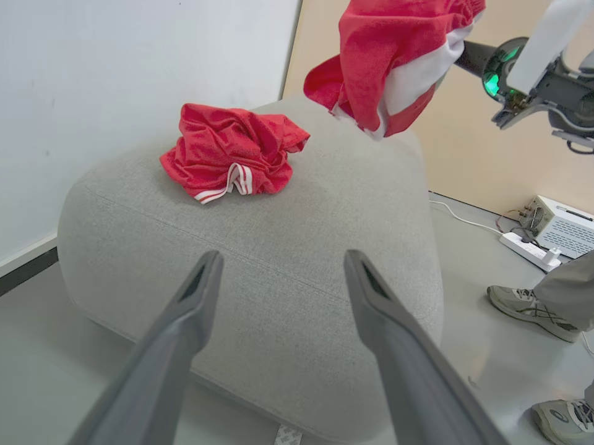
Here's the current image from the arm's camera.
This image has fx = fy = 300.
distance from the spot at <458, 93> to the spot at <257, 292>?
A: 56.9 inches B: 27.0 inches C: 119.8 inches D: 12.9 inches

A: 56.9 inches

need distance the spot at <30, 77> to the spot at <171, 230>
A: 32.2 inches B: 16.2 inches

B: 16.2 inches

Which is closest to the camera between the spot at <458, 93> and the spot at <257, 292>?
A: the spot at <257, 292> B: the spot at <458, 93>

A: the spot at <257, 292>

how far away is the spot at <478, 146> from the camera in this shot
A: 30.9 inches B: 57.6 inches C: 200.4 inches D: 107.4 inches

B: 57.6 inches

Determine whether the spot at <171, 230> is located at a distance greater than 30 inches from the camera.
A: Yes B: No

B: No

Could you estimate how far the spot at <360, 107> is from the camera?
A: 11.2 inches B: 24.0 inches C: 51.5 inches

A: 11.2 inches

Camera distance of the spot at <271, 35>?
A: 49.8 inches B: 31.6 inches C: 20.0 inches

A: 49.8 inches

